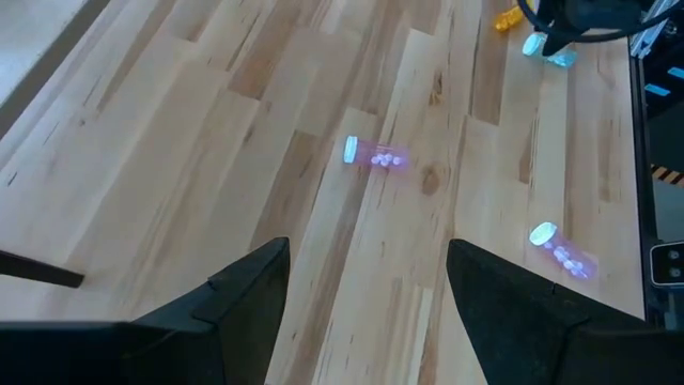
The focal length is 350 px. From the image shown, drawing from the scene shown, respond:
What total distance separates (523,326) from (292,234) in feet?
0.863

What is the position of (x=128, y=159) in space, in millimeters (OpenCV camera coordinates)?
(-200, -33, 318)

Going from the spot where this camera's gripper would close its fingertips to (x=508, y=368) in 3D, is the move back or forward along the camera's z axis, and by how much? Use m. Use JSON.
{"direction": "back", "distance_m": 0.032}

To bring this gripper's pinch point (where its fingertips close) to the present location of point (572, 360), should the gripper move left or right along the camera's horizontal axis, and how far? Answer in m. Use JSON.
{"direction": "right", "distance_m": 0.030}

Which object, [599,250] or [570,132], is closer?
[599,250]

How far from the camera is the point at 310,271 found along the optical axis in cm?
31.2

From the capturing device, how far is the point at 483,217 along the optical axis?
14.17 inches

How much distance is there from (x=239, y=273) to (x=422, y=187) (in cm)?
30.3

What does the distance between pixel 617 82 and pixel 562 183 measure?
200mm

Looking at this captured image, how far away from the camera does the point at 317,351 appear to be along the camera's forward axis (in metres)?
0.290

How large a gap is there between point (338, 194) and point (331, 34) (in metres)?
0.202

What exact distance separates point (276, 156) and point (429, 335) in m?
0.221

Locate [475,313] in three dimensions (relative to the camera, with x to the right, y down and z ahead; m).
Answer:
(0.034, 0.031, 0.091)

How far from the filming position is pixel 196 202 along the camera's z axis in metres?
0.316

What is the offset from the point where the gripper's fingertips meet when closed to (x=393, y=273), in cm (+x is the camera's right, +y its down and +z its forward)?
(3.6, 5.4, 21.4)

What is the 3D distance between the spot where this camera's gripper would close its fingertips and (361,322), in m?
0.216

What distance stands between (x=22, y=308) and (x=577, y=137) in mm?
578

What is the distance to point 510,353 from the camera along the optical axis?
7.7cm

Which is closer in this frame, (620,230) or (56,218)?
(56,218)

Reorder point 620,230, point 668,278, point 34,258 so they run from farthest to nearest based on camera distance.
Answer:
point 620,230 → point 668,278 → point 34,258

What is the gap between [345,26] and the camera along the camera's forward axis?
41.9cm

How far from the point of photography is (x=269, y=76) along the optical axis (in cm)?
37.6

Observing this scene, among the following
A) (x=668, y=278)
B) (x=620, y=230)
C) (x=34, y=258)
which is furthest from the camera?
(x=620, y=230)

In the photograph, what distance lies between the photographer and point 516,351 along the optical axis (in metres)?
0.074

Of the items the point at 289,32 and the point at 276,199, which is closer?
the point at 276,199

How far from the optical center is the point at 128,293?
281mm

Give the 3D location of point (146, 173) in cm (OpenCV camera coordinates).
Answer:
(-18.2, -2.0, 31.7)
